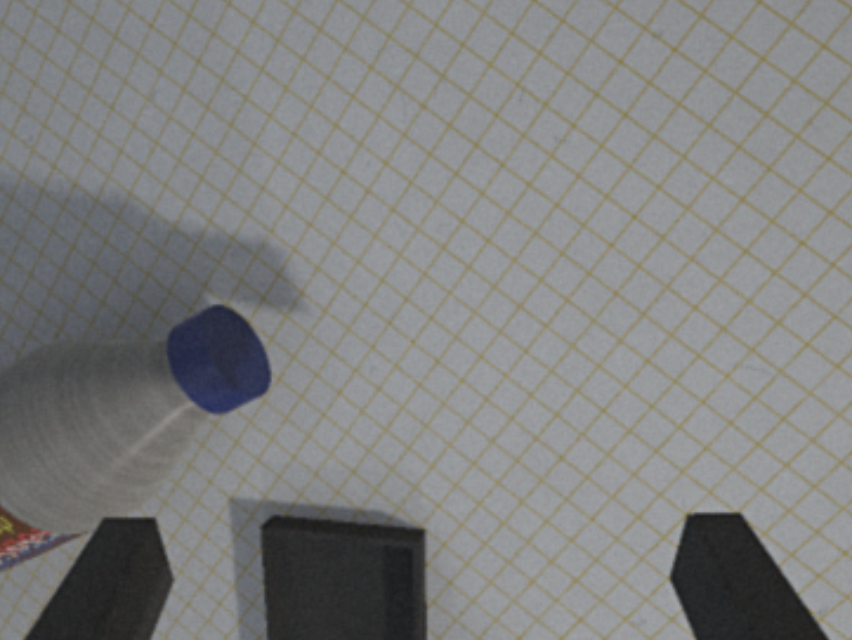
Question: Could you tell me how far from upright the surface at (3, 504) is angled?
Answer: 71°

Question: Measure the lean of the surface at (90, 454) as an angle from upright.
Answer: 59°

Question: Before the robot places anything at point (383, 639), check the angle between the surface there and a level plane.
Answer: 0°

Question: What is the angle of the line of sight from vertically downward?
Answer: 14°

